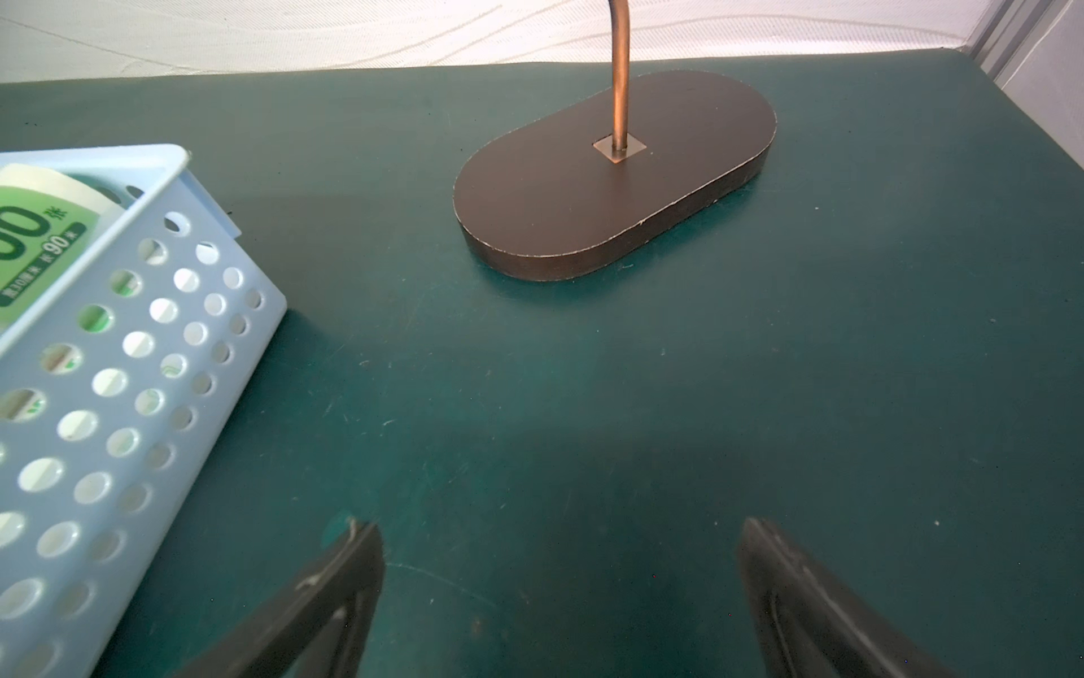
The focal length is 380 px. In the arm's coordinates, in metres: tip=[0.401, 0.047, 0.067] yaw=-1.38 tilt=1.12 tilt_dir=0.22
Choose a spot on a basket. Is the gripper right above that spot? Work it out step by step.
Basket: at (100, 158)
Going straight down, the gripper lands at: (575, 582)
Error right in the image ≈ -0.201 m
Error up in the image ≈ 0.136 m
Image right, in the arm's axes = (cos(yaw), sin(yaw)) = (cos(-1.38), sin(-1.38)) = (0.190, -0.982)
Image up, in the arm's axes = (-sin(yaw), cos(yaw)) = (0.982, 0.190)
Move = error right × image right + error up × image up = -0.201 × (0.190, -0.982) + 0.136 × (0.982, 0.190) = (0.095, 0.223) m
Target = tip + move = (0.401, 0.047) + (0.095, 0.223) = (0.496, 0.270) m
Distance to move = √(0.095² + 0.223²) = 0.242 m
Lined up (within 0.02 m)? 0.242 ≥ 0.02, so no
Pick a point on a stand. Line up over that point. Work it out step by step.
Stand: at (587, 194)
Going straight down, the gripper lands at: (575, 582)
Error right in the image ≈ 0.013 m
Error up in the image ≈ 0.187 m
Image right, in the arm's axes = (cos(yaw), sin(yaw)) = (cos(-1.38), sin(-1.38)) = (0.190, -0.982)
Image up, in the arm's axes = (-sin(yaw), cos(yaw)) = (0.982, 0.190)
Move = error right × image right + error up × image up = 0.013 × (0.190, -0.982) + 0.187 × (0.982, 0.190) = (0.186, 0.023) m
Target = tip + move = (0.401, 0.047) + (0.186, 0.023) = (0.587, 0.070) m
Distance to move = √(0.186² + 0.023²) = 0.187 m
Lined up already (within 0.02 m)? 0.187 ≥ 0.02, so no
